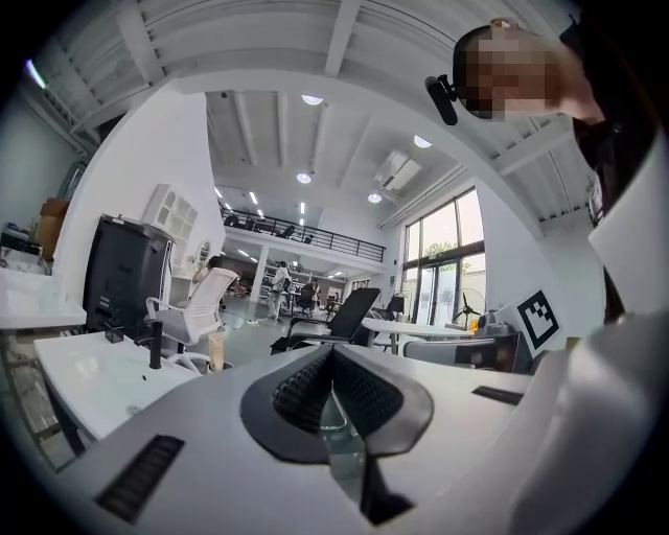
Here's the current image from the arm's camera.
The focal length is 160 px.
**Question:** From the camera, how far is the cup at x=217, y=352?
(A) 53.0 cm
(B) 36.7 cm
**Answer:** B

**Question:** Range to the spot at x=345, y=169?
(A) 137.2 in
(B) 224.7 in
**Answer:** B

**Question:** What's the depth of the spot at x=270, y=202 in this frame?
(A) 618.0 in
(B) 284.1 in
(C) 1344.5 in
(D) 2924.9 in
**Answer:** B

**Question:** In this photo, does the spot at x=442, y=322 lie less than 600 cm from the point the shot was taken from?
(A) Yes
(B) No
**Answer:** A

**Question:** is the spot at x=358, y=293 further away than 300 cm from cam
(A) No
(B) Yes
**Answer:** A

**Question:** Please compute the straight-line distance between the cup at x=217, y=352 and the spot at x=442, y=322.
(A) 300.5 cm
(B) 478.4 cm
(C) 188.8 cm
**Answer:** B

